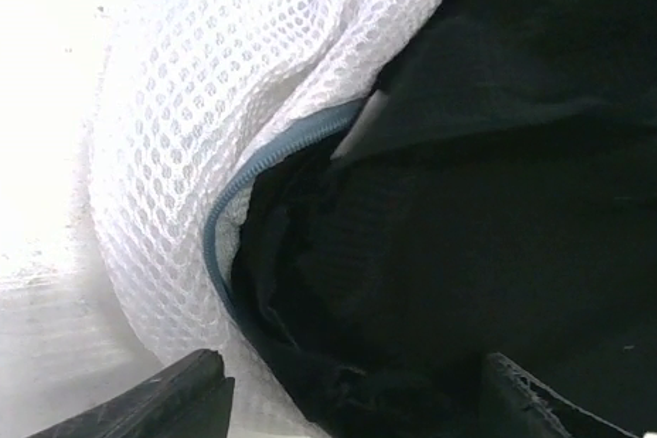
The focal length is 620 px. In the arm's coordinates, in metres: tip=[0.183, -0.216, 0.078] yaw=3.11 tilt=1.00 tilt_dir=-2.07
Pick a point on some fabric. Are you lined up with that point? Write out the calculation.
Fabric: at (256, 40)
Where the gripper would land if it went straight down: (350, 364)
Error right in the image ≈ -0.024 m
Error up in the image ≈ 0.073 m
Image right, in the arm's axes = (cos(yaw), sin(yaw)) = (cos(3.11), sin(3.11)) = (-1.000, 0.032)
Image up, in the arm's axes = (-sin(yaw), cos(yaw)) = (-0.032, -1.000)
Move = error right × image right + error up × image up = -0.024 × (-1.000, 0.032) + 0.073 × (-0.032, -1.000) = (0.022, -0.074) m
New position = tip + move = (0.183, -0.216) + (0.022, -0.074) = (0.205, -0.290) m
Length of the move = √(0.022² + (-0.074)²) = 0.077 m
Lined up (within 0.02 m)? 0.077 ≥ 0.02, so no
